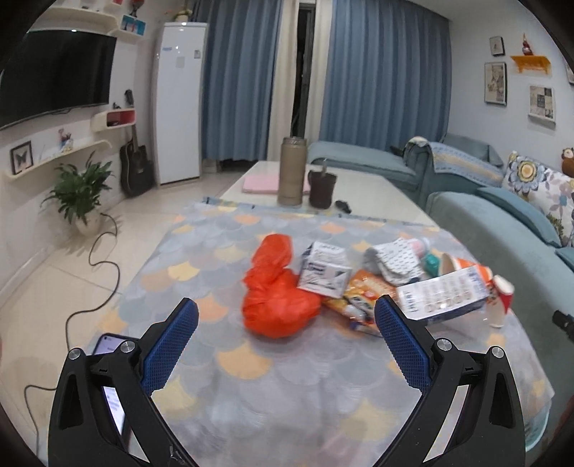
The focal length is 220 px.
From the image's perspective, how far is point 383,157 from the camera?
153.8 centimetres

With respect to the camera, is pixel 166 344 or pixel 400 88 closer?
pixel 166 344

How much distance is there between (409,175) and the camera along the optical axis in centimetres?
120.4

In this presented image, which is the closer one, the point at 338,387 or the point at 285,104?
the point at 338,387

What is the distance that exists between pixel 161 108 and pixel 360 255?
206.1 cm

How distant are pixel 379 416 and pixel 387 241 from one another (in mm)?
382

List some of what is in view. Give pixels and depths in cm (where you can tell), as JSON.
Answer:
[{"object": "small white carton", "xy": [325, 269], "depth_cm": 26.0}, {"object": "thermos", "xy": [292, 171], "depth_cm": 55.0}, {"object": "orange plastic bag", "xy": [276, 287], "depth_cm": 24.5}, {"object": "long blue-white carton", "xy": [445, 295], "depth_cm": 22.4}, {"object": "phone", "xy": [114, 407]}, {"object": "patterned tablecloth", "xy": [251, 377], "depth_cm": 19.0}]

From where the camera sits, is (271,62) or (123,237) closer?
(123,237)

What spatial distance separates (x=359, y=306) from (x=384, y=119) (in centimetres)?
232.2

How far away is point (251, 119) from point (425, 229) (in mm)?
2052

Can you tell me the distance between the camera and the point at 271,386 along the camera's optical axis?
0.184 meters

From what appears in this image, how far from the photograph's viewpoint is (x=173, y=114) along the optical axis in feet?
5.267

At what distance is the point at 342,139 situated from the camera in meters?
2.103

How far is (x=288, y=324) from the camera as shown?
217 mm

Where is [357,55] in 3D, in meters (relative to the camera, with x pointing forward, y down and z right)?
(1.611, -1.880, 0.734)

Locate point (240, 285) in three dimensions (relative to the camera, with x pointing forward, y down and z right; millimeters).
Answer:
(311, 69, -67)

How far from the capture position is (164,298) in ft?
0.874

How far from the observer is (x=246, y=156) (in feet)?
7.364
